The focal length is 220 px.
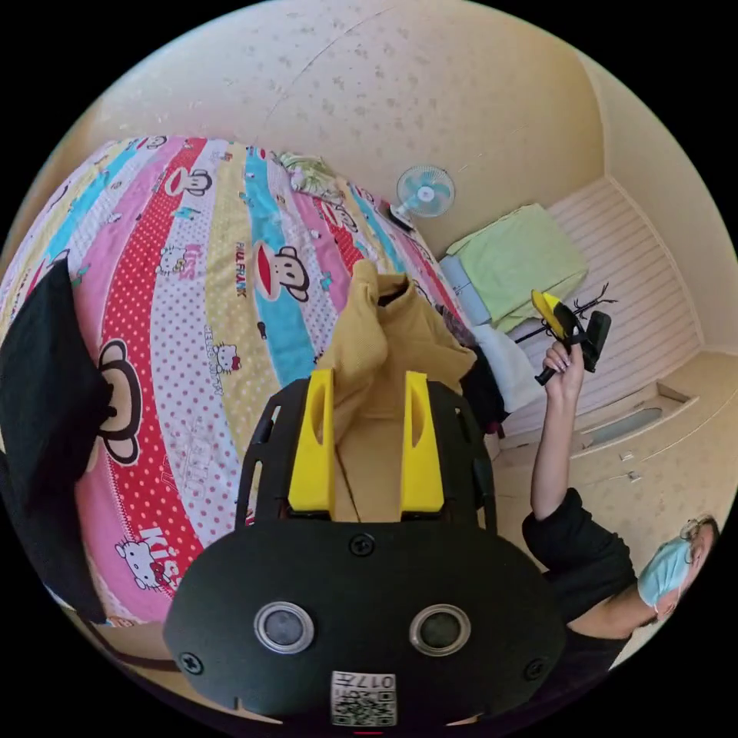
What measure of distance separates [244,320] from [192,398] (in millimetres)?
190

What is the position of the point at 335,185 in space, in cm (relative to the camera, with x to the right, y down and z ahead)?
(-18.3, -94.5, 80.9)

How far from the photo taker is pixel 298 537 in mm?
47

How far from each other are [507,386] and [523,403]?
0.350 feet

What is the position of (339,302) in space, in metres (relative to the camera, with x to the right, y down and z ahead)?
(-0.098, -0.220, 0.609)

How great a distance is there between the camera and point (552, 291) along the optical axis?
5.078ft

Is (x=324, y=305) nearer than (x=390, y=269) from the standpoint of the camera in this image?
Yes

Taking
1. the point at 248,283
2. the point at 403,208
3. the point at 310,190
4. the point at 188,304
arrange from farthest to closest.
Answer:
the point at 403,208 → the point at 310,190 → the point at 248,283 → the point at 188,304

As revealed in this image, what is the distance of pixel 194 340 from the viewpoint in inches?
12.20

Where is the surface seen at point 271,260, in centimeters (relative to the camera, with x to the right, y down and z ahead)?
(-27.1, -31.6, 49.7)

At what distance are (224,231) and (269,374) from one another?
42.5 centimetres

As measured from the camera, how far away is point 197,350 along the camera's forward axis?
30.8 centimetres

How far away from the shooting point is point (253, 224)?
0.486 m

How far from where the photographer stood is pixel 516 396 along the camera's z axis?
29.26 inches

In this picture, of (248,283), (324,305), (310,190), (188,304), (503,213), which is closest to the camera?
(188,304)

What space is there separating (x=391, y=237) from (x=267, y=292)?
3.029 feet

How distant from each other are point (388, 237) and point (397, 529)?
4.208 feet

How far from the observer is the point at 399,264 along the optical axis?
0.975 m

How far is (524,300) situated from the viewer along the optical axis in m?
1.697

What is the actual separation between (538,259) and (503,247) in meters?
0.366

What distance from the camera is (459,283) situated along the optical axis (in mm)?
2000

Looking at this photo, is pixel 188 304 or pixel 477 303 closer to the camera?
pixel 188 304

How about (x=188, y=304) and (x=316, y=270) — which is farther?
(x=316, y=270)
